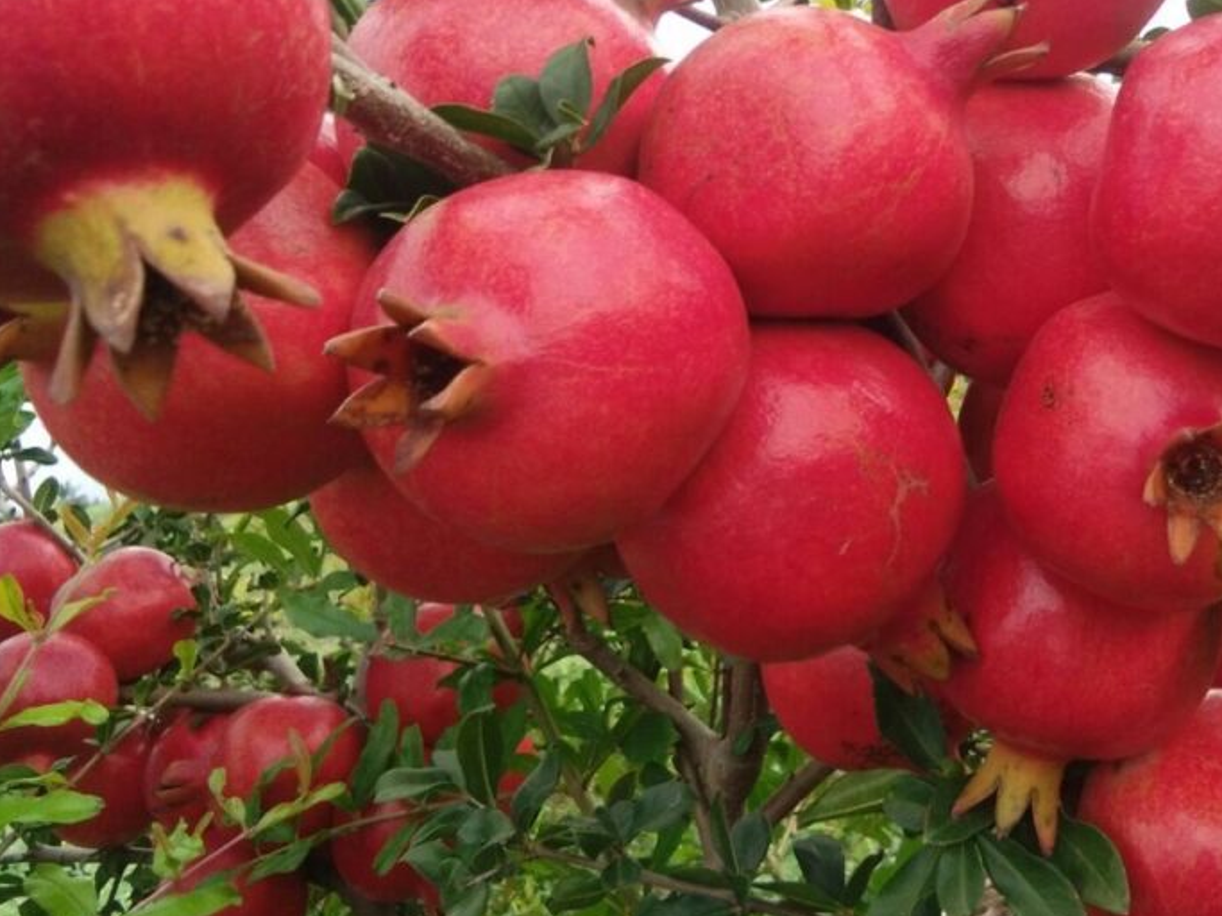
How far into the scene is the ripe pomegranate at (544, 358), counting from the camera?
=> 16.8 in
Say whether point (841, 542) is located less than 40 in from the camera that shot this. True or false?
=> True
Nearer to camera: point (93, 306), or point (643, 369)?
=> Point (93, 306)
depth from camera for point (213, 392)
=> 17.8 in
